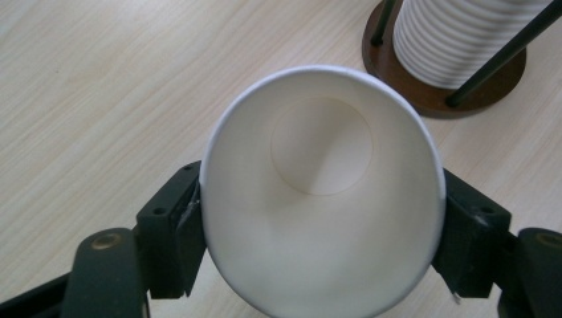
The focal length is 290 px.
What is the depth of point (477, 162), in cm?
18.3
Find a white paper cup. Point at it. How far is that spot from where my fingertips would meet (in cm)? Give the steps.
Where the fingertips would meet: at (305, 178), depth ≈ 11.4 cm
White paper cup: at (322, 182), depth ≈ 12.1 cm
Ahead = object depth − fingertip depth = 12.1 − 11.4 = 0.7 cm
Right of the fingertips ≈ 0.8 cm
Down from the fingertips ≈ 0.2 cm
Total distance = √(ahead² + right² + down²) = √(0.7² + 0.8² + 0.2²) = 1.1 cm
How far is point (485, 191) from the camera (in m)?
0.178
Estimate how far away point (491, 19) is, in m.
0.132
